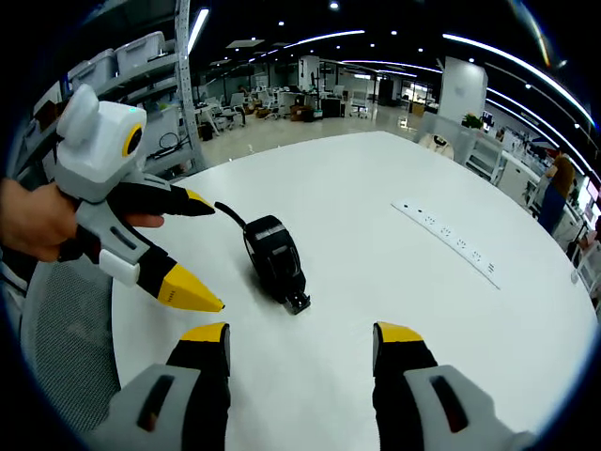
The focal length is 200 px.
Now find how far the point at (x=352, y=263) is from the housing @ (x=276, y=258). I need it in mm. 124 millimeters
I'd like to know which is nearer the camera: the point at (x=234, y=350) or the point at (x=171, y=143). the point at (x=234, y=350)
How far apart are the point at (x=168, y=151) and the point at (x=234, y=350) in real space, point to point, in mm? 1099 millimeters
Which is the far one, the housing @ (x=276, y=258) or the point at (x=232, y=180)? the point at (x=232, y=180)
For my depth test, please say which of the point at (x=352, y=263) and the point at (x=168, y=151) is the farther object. the point at (x=168, y=151)
